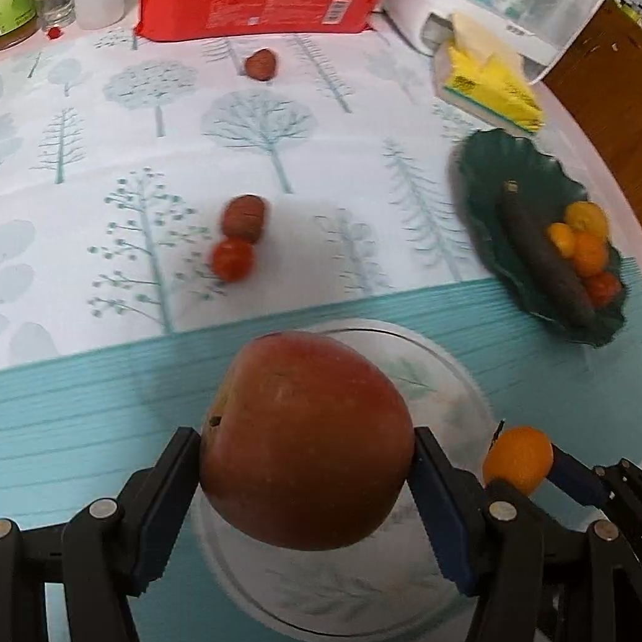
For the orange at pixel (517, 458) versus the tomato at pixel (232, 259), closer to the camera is the orange.
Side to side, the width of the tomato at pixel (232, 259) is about 2.5 cm.
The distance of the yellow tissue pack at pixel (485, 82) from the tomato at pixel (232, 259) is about 36.1 cm.
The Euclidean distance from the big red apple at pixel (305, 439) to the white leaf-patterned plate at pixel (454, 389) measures 18.8 cm.
